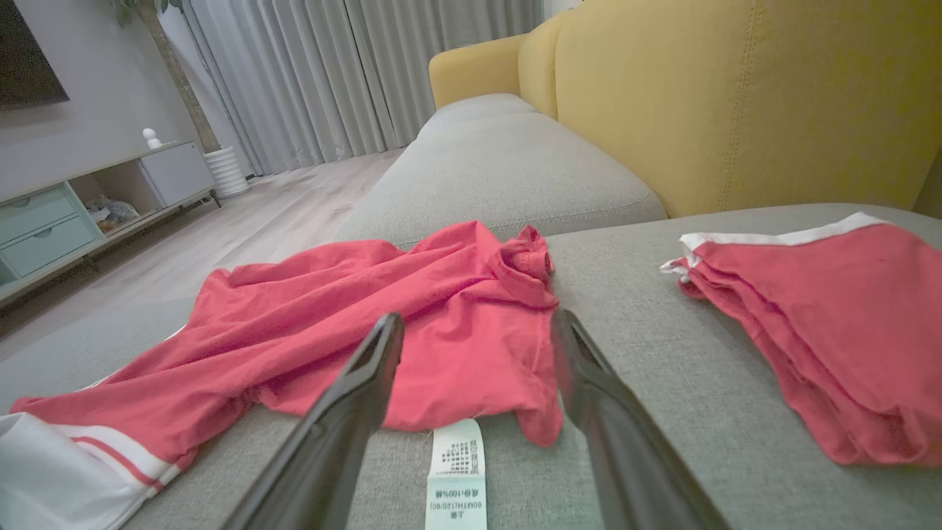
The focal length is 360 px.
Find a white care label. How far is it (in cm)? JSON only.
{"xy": [456, 499], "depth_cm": 15.4}
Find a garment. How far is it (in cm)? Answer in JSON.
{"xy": [829, 289], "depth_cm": 18.0}
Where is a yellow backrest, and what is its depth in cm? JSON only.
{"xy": [760, 101], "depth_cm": 40.6}
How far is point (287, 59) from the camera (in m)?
3.10
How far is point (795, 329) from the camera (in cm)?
16.2
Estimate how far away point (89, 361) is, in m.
0.33
